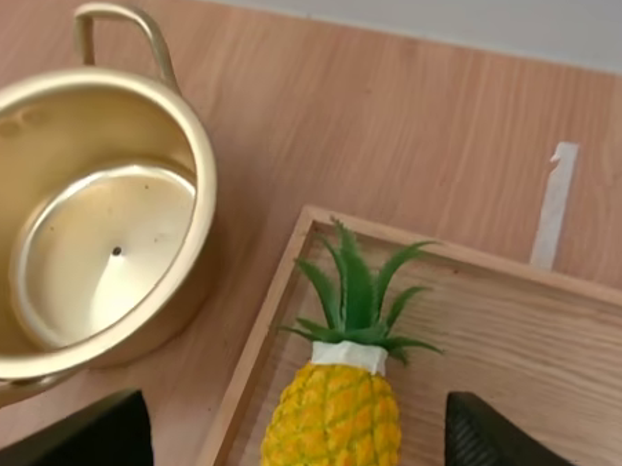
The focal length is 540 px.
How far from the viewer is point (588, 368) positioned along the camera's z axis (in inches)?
9.65

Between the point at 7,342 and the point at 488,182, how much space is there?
0.906 feet

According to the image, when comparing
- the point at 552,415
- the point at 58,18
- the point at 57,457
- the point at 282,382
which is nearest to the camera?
the point at 57,457

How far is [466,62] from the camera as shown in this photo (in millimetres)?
344

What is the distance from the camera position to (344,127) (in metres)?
0.341

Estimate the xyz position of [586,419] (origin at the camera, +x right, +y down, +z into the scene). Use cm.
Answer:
(13.0, 8.8, 23.6)

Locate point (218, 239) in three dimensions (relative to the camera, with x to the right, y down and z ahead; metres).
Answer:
(-0.051, 0.004, 0.306)

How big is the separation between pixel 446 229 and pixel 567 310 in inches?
3.10

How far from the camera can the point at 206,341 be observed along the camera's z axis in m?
0.300

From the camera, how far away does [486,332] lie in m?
0.262

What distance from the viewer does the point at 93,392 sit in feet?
0.985

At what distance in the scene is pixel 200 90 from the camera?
0.375 meters

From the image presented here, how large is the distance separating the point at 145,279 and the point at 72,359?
0.089 m

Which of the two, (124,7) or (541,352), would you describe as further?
(124,7)

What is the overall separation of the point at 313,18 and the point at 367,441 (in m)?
0.292

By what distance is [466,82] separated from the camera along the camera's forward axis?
0.338 metres

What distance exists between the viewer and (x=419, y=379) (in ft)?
0.851

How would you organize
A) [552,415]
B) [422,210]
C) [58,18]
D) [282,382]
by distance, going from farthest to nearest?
[58,18], [422,210], [282,382], [552,415]

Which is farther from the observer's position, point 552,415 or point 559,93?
point 559,93

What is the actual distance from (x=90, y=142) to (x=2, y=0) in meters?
0.215

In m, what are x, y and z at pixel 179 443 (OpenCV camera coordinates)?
(-0.068, 0.110, 0.279)

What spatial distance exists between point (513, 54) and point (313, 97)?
131 millimetres

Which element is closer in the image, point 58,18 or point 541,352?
point 541,352
